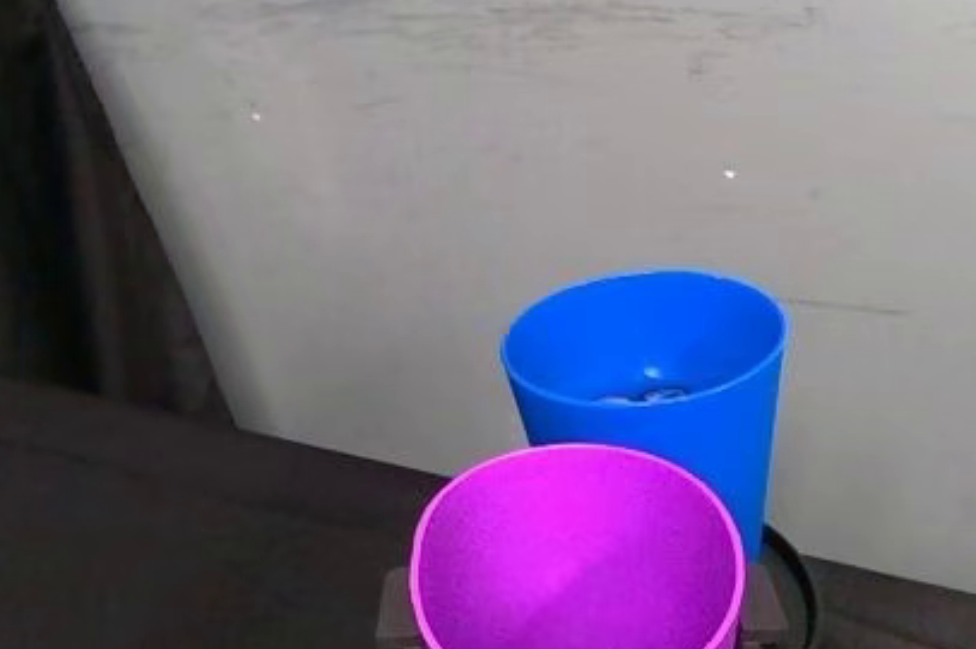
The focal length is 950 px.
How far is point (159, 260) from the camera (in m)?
0.846
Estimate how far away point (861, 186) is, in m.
0.564
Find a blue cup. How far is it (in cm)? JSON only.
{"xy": [650, 361], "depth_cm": 24.5}
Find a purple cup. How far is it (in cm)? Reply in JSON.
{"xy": [575, 573], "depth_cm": 15.9}
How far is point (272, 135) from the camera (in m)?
0.796
